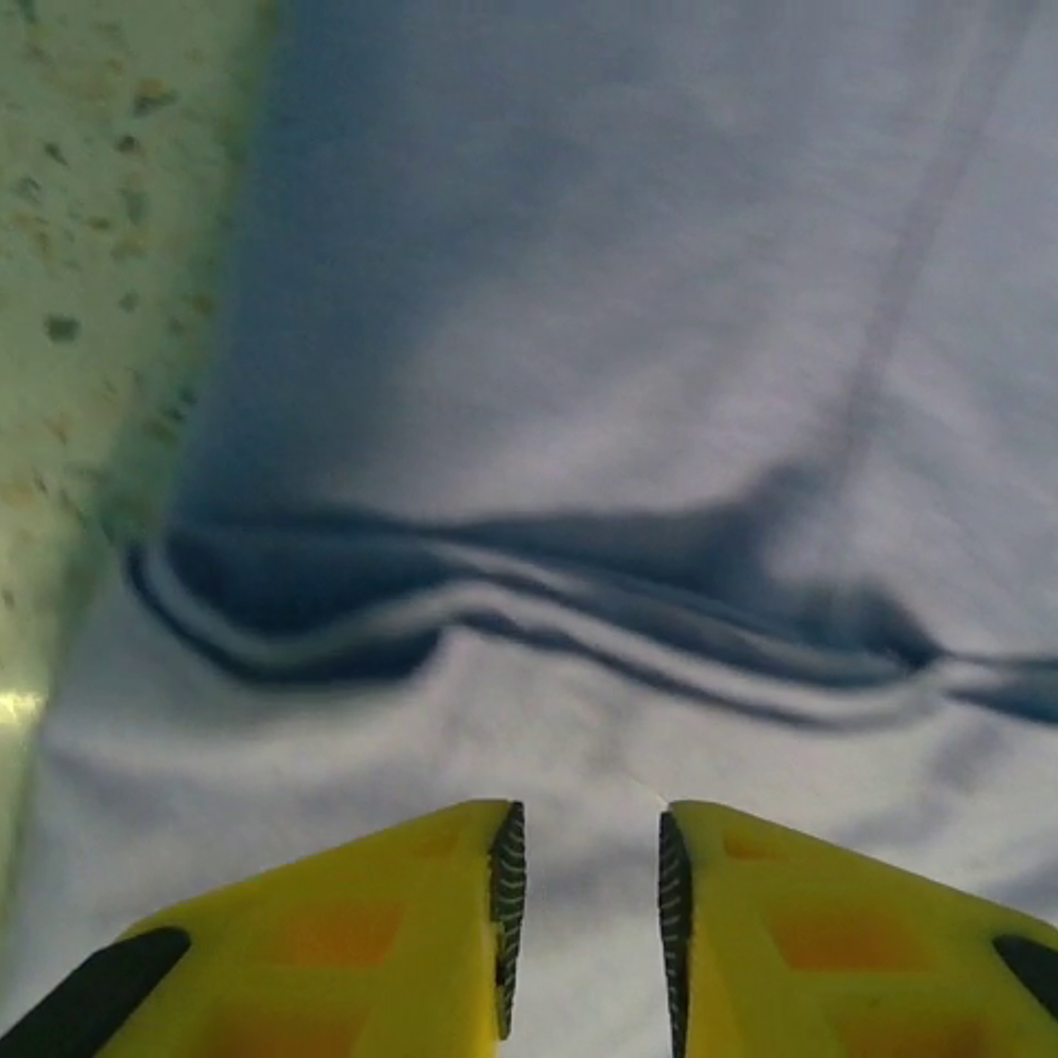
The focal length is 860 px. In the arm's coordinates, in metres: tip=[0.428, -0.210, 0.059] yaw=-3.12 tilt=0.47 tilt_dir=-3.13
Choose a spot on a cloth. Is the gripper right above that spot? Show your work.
Cloth: pixel (741, 402)
Going straight down, the gripper lands at: (472, 661)
Error right in the picture ≈ 0.044 m
Error up in the picture ≈ 0.032 m
Picture right, in the arm's axes = (cos(yaw), sin(yaw)) = (cos(-3.12), sin(-3.12)) = (-1.000, -0.022)
Picture up, in the arm's axes = (-sin(yaw), cos(yaw)) = (0.022, -1.000)
Move = error right * picture right + error up * picture up = 0.044 * (-1.000, -0.022) + 0.032 * (0.022, -1.000) = (-0.043, -0.033) m
Target = tip + move = (0.428, -0.210) + (-0.043, -0.033) = (0.385, -0.243) m
Distance to move = sqrt((-0.043)^2 + (-0.033)^2) = 0.054 m
Lined up (within 0.02 m)? 0.054 >= 0.02, so no
